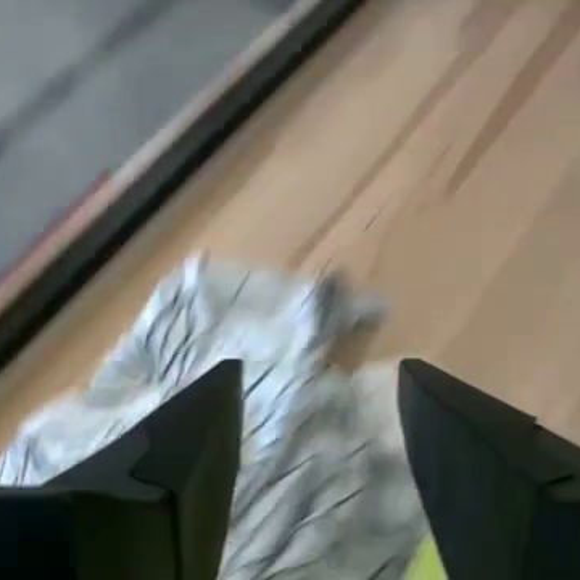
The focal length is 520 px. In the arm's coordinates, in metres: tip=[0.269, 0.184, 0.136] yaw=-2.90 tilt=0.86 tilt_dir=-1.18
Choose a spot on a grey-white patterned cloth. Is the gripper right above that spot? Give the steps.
Grey-white patterned cloth: pixel (327, 522)
Where the gripper would land: (357, 489)
Error right in the picture ~ -0.014 m
Error up in the picture ~ -0.014 m
Picture right, in the arm's axes = (cos(yaw), sin(yaw)) = (cos(-2.90), sin(-2.90)) = (-0.971, -0.239)
Picture up, in the arm's axes = (-sin(yaw), cos(yaw)) = (0.239, -0.971)
Move = error right * picture right + error up * picture up = -0.014 * (-0.971, -0.239) + (-0.014) * (0.239, -0.971) = (0.010, 0.017) m
Target = tip + move = (0.269, 0.184) + (0.010, 0.017) = (0.279, 0.201) m
Distance to move = sqrt(0.010**2 + 0.017**2) = 0.01972 m
Lined up (within 0.02 m)? 0.01972 < 0.02, so yes
